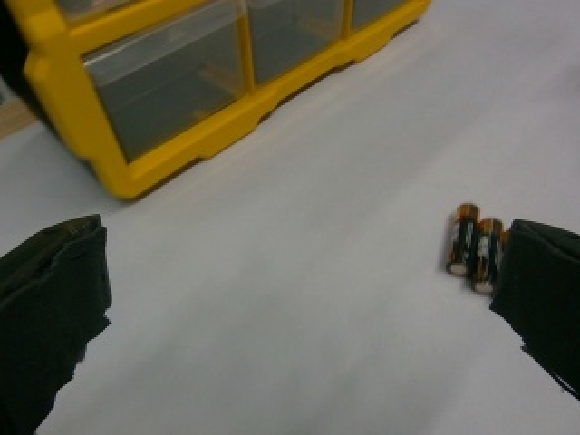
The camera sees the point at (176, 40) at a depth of 23 centimetres.
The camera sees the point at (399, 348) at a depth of 21 centimetres.
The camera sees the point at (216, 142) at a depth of 30 centimetres.
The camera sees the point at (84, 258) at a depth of 8 centimetres.
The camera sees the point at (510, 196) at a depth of 28 centimetres.
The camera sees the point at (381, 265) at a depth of 24 centimetres.
